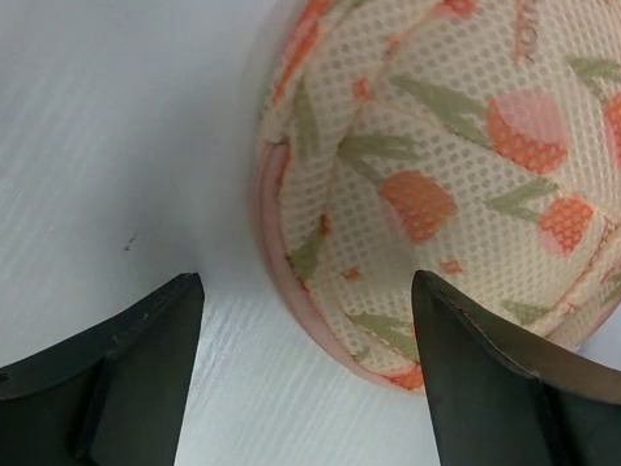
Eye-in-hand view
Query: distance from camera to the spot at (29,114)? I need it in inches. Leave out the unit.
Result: 4.8
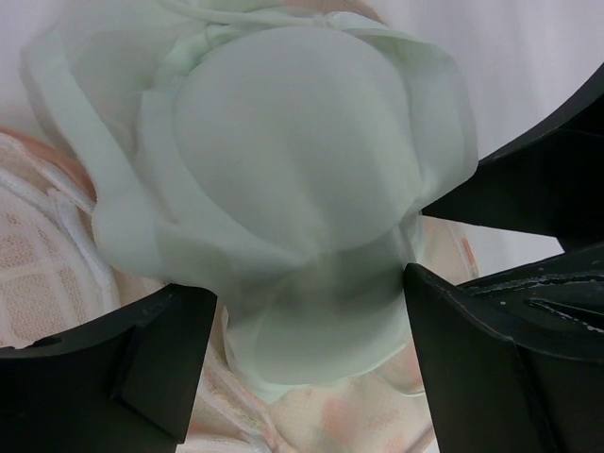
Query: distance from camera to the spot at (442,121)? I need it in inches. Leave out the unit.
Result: 5.5
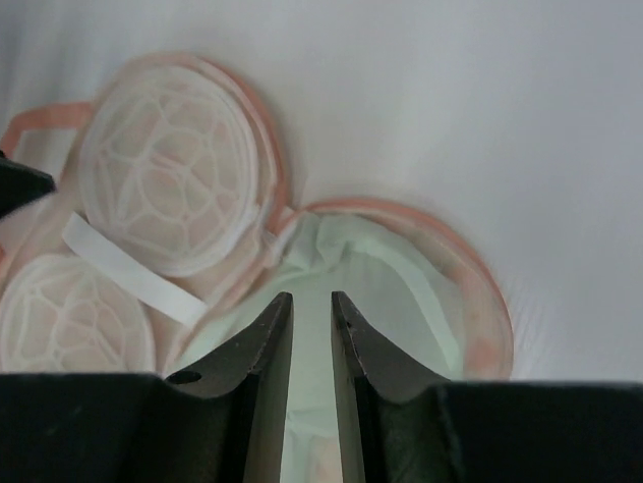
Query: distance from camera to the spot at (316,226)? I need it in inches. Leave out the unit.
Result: 11.1
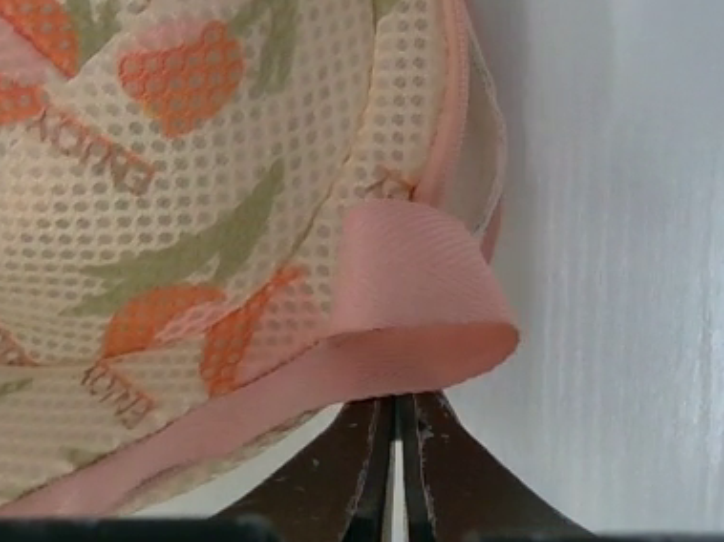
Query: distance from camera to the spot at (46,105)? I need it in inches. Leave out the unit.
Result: 5.1
